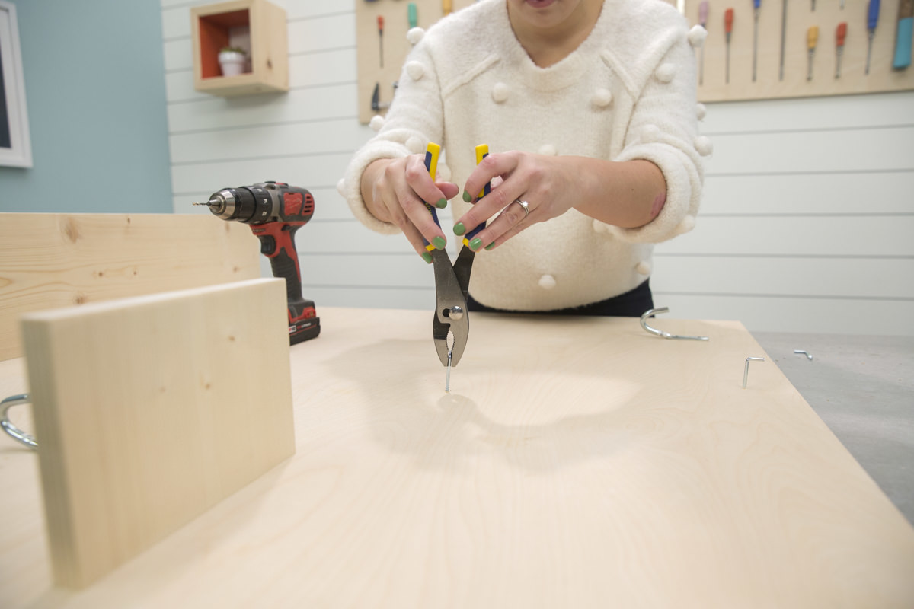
Query: real length of the pliers?
Result: Around 22.6 cm long.
Query: Estimate the physical length of the cordless drill at (276, 238) from the picture.
Result: 20.1 cm end to end.
Query: Tell me the distance from the viewpoint to the pliers.
Result: Estimated at 59.4 cm.
